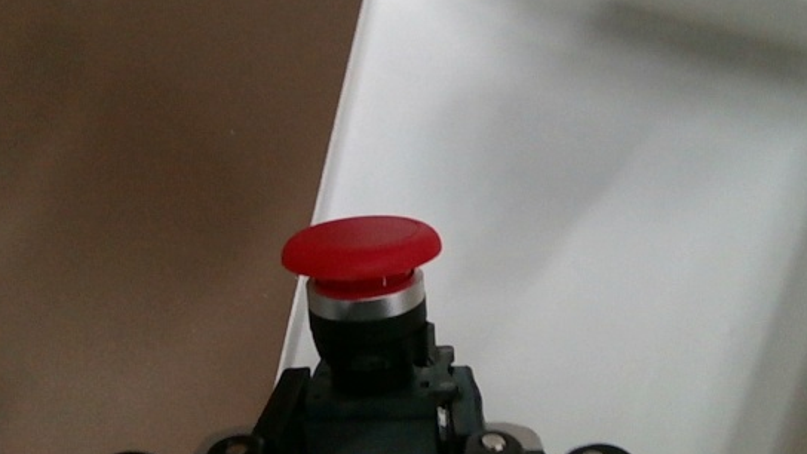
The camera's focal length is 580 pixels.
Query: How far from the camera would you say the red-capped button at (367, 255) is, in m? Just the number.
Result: 0.132
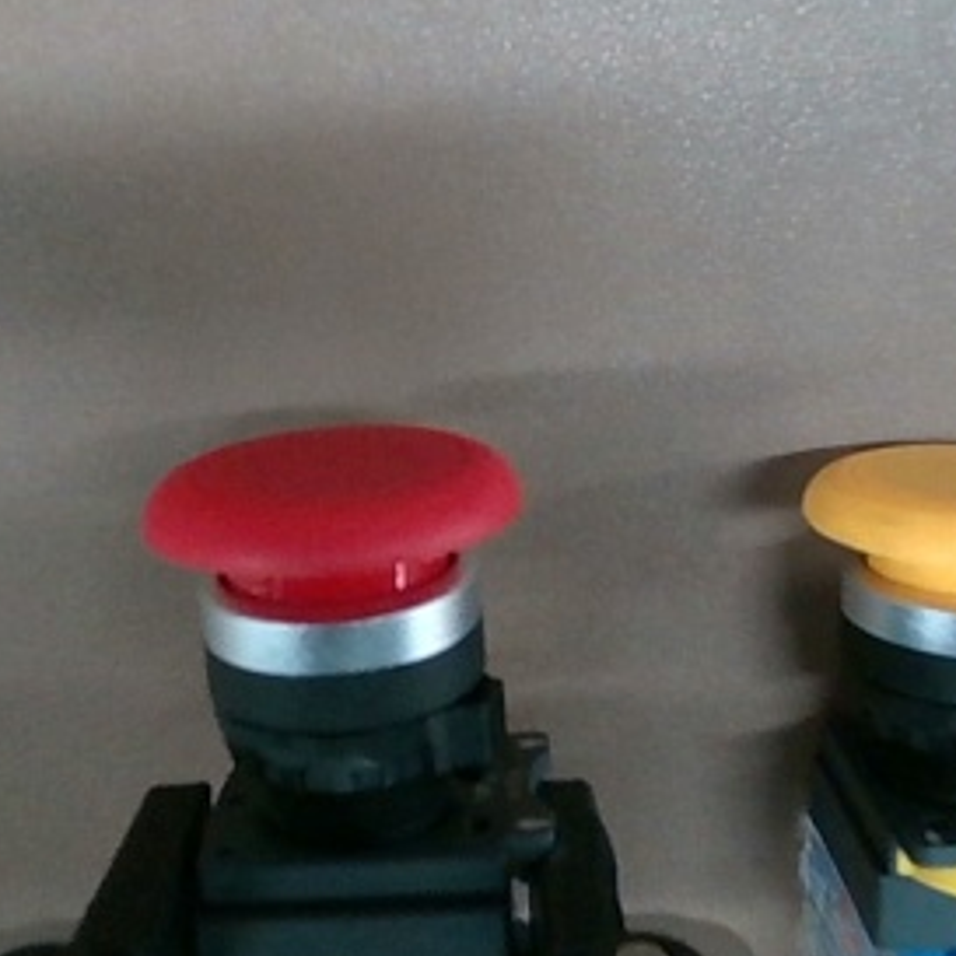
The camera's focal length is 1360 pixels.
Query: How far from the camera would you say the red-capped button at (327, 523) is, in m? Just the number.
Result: 0.134
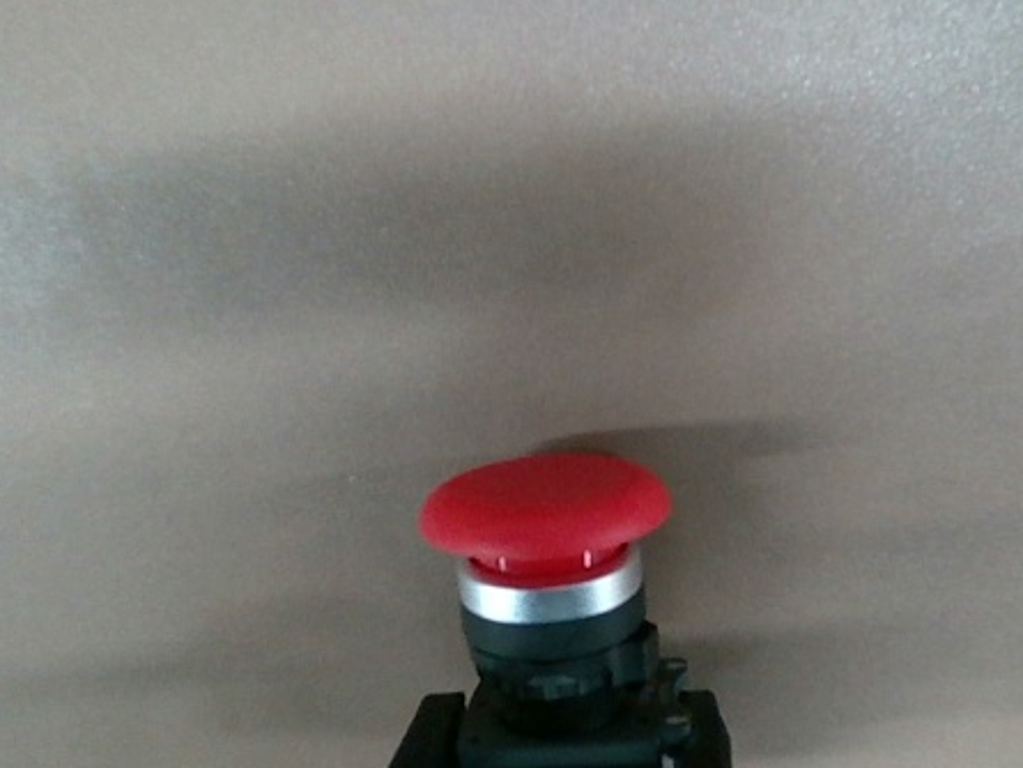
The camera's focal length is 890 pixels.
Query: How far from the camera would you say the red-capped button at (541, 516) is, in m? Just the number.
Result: 0.134
